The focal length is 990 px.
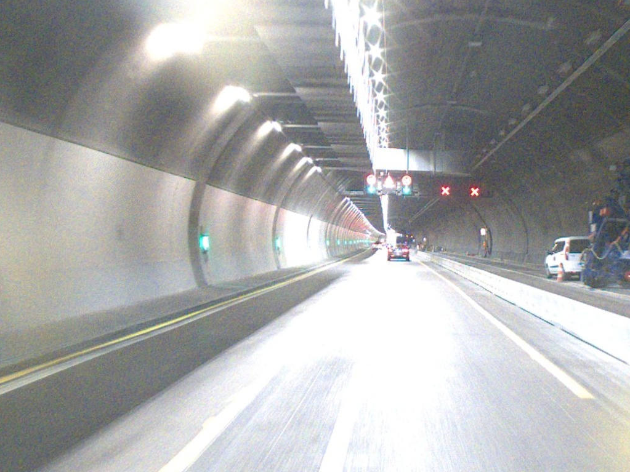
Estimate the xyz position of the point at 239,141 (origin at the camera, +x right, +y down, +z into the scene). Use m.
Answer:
(-2.37, -2.89, 32.18)

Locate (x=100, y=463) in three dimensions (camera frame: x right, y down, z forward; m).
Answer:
(-1.48, 1.51, 7.12)

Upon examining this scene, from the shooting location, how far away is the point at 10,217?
16027 millimetres

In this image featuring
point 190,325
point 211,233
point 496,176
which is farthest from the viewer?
point 496,176

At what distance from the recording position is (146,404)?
9.54m

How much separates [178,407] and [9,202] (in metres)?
7.81

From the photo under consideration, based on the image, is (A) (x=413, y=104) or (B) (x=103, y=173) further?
(A) (x=413, y=104)

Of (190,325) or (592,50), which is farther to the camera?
(592,50)

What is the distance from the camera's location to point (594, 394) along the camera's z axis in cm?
1003

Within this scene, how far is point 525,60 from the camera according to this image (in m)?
35.2

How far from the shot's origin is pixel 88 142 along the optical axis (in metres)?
19.0

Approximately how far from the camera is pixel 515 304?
24838mm

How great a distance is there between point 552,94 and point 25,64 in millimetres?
26997

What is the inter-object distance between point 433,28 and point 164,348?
1958 cm

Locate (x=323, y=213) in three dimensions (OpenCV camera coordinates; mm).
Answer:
(712, -1745, 79258)

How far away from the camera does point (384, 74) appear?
1504 inches

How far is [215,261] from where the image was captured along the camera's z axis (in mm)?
33151

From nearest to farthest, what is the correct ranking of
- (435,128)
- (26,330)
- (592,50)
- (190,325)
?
(26,330)
(190,325)
(592,50)
(435,128)

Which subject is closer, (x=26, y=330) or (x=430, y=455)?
(x=430, y=455)

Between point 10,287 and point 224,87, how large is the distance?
36.0ft

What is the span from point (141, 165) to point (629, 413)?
52.9 ft

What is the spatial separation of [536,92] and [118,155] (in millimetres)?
23588

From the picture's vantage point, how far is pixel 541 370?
1219cm
